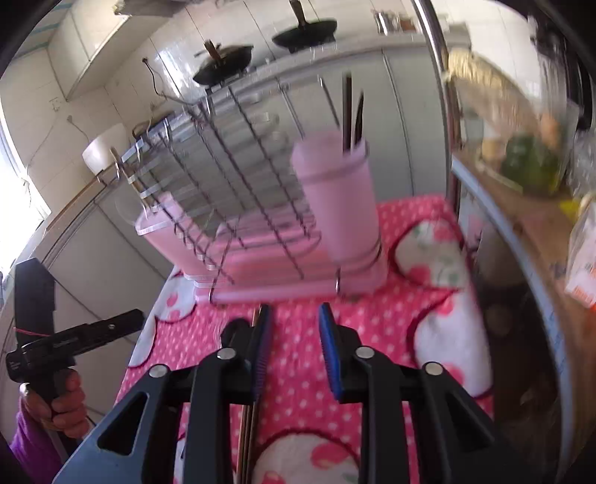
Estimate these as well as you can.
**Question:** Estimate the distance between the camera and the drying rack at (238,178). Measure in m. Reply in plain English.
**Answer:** In this image, the depth of the drying rack at (238,178) is roughly 0.960 meters.

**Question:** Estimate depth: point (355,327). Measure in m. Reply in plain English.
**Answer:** Looking through the camera, point (355,327) is about 0.227 meters away.

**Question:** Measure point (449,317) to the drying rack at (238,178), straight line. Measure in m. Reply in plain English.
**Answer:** The actual distance between point (449,317) and the drying rack at (238,178) is close to 0.961 meters.

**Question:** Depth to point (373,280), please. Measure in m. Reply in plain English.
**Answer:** The distance from the camera to point (373,280) is 0.225 meters.

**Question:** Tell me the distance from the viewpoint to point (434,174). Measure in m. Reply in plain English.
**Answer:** As far as I can tell, point (434,174) is 0.826 meters from the camera.

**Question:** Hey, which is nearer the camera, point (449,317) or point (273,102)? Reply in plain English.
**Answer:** In the depth comparison of point (449,317) and point (273,102), the closer one is point (449,317).

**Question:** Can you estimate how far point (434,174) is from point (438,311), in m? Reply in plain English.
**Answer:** Going straight from point (438,311) to point (434,174) covers 0.872 meters.

